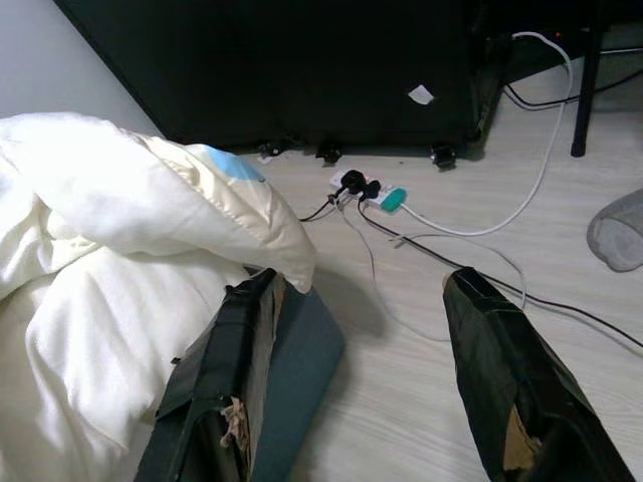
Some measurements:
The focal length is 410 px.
Input: Is the white sticker located at x=421, y=95 less than 580 mm away from where the picture was taken? True or false? Don't guess: give 'skip' if it isn't shown.
Output: false
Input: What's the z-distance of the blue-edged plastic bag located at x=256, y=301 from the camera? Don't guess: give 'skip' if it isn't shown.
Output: skip
